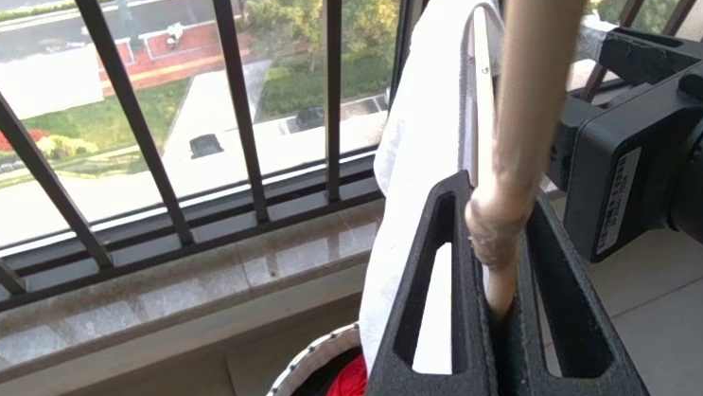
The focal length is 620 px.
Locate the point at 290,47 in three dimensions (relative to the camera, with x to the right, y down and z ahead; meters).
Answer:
(-0.079, -0.203, 0.854)

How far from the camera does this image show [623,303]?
1420mm

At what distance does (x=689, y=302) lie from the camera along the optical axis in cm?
142.6

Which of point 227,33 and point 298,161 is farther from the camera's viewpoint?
point 298,161

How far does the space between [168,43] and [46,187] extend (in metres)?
0.264

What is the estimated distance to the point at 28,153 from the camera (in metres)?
0.814

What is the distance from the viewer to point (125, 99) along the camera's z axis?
0.808 meters

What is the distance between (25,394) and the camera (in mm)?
1147

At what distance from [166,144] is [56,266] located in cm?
31.4

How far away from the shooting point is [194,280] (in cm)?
111.1

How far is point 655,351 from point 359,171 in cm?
83.9

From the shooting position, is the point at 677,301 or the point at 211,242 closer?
the point at 211,242

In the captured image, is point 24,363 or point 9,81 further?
point 24,363

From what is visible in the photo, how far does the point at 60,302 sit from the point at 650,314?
1.257m

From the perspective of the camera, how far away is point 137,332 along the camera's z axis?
1.083 m

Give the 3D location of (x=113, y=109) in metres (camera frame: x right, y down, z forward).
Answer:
(-0.303, -0.113, 0.839)

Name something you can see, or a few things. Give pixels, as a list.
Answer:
- cream hanger [544,11]

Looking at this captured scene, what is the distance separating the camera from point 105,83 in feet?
2.636
